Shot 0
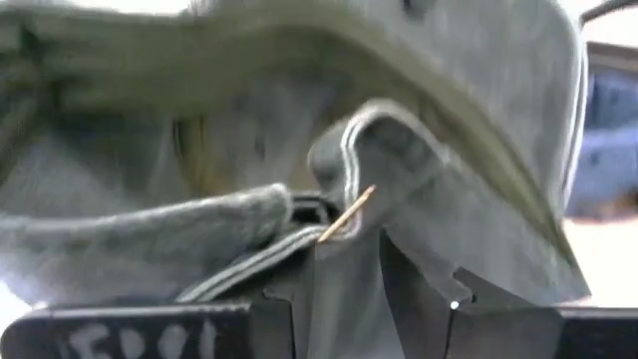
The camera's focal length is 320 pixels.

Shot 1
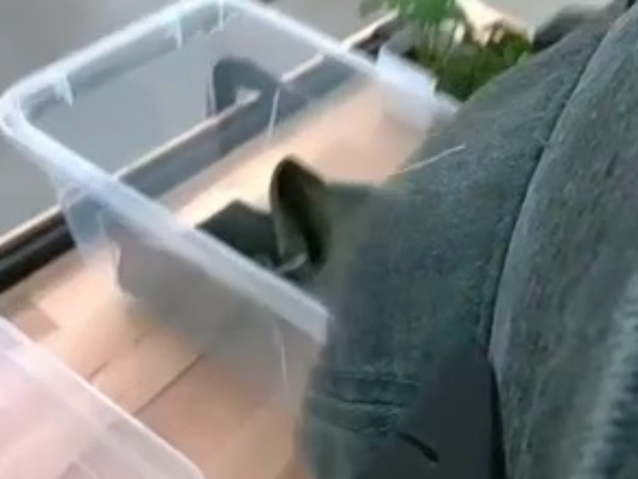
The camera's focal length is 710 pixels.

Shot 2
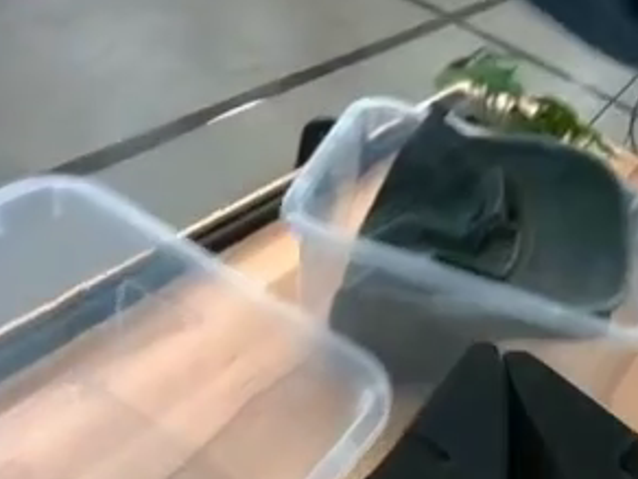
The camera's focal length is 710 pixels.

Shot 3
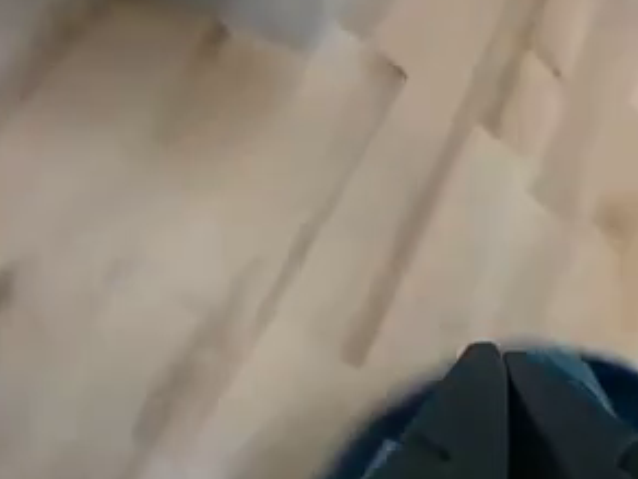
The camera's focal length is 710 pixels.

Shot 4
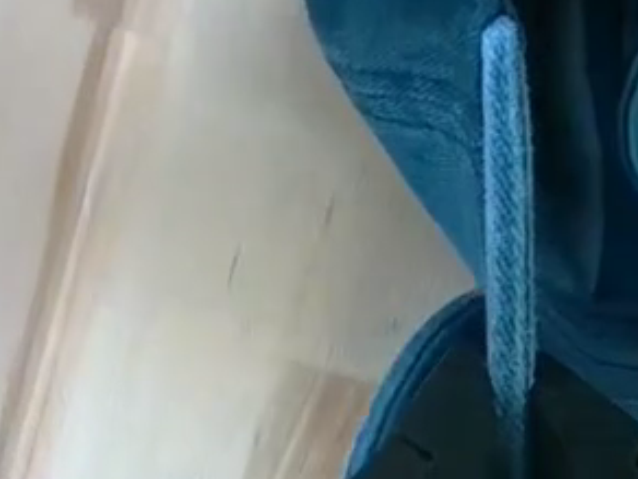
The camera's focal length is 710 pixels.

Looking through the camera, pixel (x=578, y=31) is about 141 millimeters away.
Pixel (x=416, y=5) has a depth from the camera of 105 millimeters.
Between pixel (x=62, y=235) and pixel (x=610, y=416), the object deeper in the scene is pixel (x=62, y=235).
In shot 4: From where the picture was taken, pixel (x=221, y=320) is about 175 millimeters away.
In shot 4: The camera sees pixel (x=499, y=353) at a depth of 87 millimeters.
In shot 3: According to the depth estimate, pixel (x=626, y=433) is 71 millimeters from the camera.
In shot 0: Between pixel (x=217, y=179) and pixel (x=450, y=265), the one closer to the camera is pixel (x=450, y=265).
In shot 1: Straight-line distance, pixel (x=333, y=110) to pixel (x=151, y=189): 185 millimeters.
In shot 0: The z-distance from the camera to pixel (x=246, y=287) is 65 millimeters.
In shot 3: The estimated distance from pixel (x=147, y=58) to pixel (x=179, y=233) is 80 millimeters.
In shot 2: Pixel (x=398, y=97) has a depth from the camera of 2663 millimeters.
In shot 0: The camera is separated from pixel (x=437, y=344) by 67 millimeters.
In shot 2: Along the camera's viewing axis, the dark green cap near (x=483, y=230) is 544 millimeters out.
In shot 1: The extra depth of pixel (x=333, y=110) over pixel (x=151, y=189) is 91 millimeters.
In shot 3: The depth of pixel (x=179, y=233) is 292 millimeters.
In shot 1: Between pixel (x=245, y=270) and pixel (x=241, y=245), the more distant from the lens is pixel (x=241, y=245).
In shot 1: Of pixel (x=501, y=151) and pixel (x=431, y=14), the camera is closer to pixel (x=501, y=151).
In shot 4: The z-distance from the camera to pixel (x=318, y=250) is 173 millimeters.
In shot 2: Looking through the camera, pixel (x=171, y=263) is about 420 millimeters away.
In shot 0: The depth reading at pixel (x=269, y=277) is 69 millimeters.
